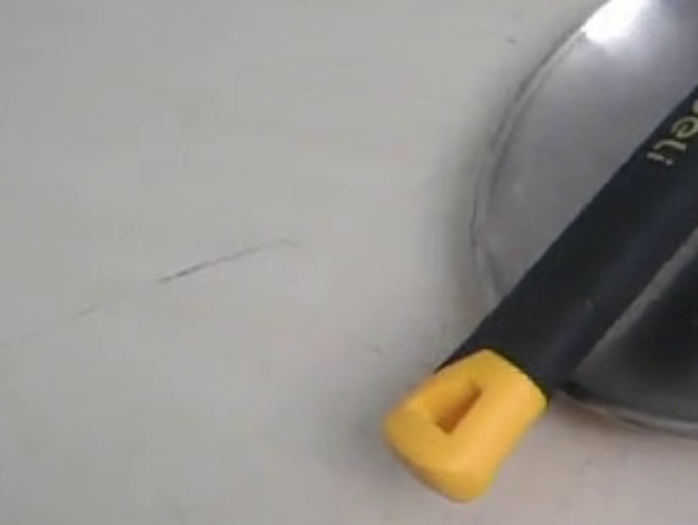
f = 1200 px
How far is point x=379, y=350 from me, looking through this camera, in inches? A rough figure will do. Its depth is about 15 inches.
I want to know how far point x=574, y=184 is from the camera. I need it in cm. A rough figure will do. It's 38 centimetres away.
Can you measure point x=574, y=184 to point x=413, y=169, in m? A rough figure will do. The distance is about 0.08 metres.
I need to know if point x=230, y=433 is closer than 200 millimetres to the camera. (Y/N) N
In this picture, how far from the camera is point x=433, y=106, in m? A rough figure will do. Roughly 0.46 metres from the viewpoint.
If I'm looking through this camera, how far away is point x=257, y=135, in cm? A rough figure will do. Roughly 50 centimetres.
